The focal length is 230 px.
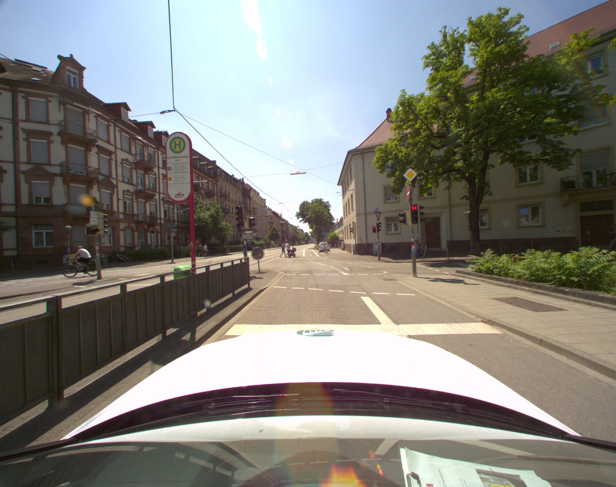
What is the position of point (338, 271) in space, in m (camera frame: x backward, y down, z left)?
(-12.22, 1.54, -1.39)

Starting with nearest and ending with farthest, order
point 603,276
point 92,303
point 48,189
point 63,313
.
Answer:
1. point 92,303
2. point 603,276
3. point 63,313
4. point 48,189

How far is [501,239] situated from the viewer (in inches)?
701

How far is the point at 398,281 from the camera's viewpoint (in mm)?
8991

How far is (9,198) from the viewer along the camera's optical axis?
19.6m

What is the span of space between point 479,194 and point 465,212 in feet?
4.72

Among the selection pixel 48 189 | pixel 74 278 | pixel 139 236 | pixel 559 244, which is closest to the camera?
pixel 74 278

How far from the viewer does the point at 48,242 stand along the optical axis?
20.8 m

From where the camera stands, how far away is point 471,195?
15790 millimetres

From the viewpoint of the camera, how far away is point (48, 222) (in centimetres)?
2045

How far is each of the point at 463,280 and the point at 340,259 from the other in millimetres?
12924

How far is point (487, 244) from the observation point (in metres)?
18.3

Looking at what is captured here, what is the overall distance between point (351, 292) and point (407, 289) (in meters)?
1.86

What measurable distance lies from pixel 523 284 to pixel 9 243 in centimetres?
3414

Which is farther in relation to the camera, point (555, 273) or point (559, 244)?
point (559, 244)

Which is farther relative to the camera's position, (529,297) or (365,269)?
(365,269)

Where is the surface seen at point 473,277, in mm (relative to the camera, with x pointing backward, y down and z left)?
(-8340, 1277, -5828)

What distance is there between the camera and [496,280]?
293 inches

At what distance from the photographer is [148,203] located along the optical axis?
3030 cm

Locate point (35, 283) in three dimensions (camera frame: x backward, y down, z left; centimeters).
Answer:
(-1126, 199, 1354)

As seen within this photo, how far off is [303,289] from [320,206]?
46281 millimetres

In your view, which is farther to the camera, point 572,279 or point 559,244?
point 559,244

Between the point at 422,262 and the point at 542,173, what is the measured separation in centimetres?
1072
